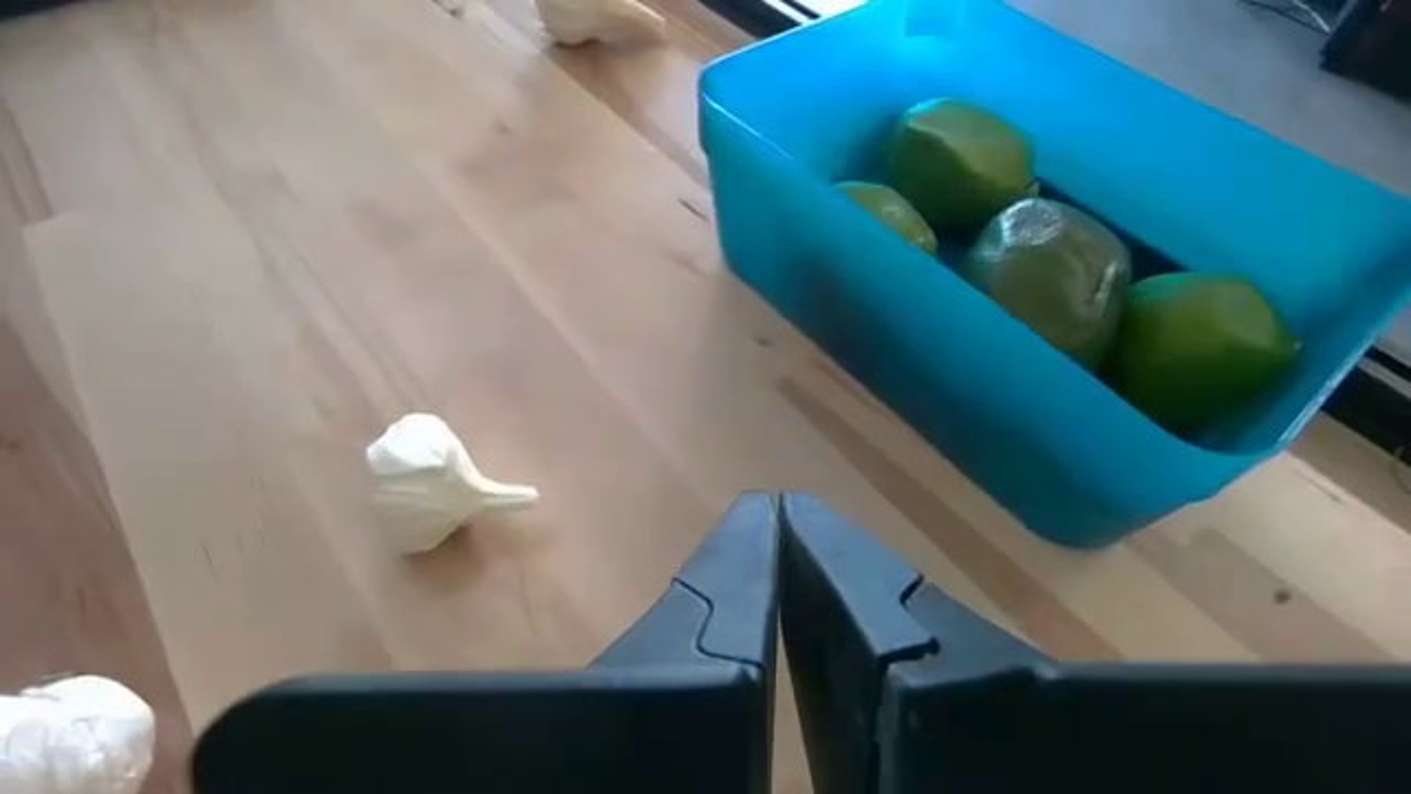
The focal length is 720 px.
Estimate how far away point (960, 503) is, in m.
0.211
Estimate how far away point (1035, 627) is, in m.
0.190
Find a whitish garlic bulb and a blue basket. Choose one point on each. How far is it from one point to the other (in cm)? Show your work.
Whitish garlic bulb: pixel (433, 488), depth ≈ 17.9 cm
Blue basket: pixel (1213, 190), depth ≈ 22.8 cm
Difference in the image plane ≈ 24.8 cm
Depth difference = 22.8 − 17.9 = 4.9 cm
Total distance = √(difference in the image plane² + depth difference²) = √(24.8² + 4.9²) = 25.3 cm
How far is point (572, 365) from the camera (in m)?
0.237
